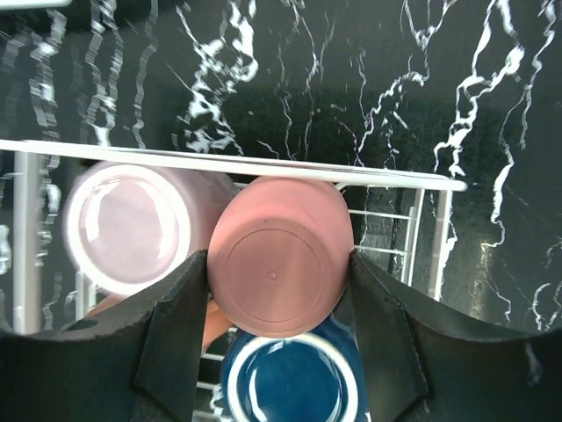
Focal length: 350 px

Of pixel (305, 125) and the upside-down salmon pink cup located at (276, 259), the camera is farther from pixel (305, 125).
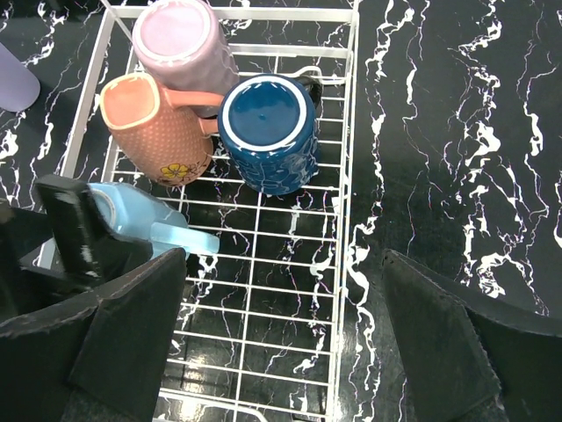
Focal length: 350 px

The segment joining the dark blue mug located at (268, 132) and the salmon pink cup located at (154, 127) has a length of 9 cm.
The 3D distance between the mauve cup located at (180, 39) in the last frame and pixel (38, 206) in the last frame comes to 29 cm.
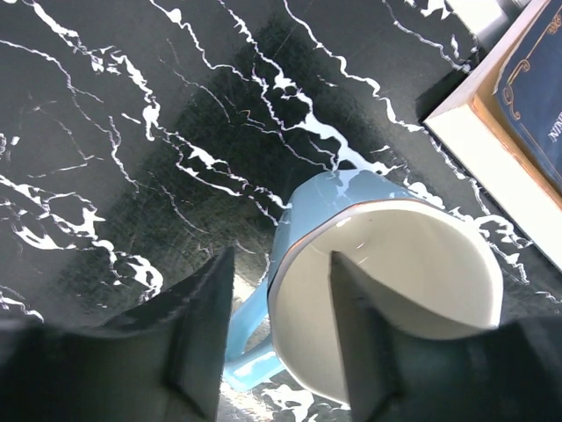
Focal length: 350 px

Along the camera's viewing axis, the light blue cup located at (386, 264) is 20 cm out.
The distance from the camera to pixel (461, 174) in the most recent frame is 22 cm.
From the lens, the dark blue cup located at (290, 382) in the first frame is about 19 cm away.
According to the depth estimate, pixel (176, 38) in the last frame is 19 cm from the camera.
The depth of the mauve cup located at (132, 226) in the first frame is 19 cm.
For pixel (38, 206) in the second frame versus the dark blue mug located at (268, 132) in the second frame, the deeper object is pixel (38, 206) in the second frame.
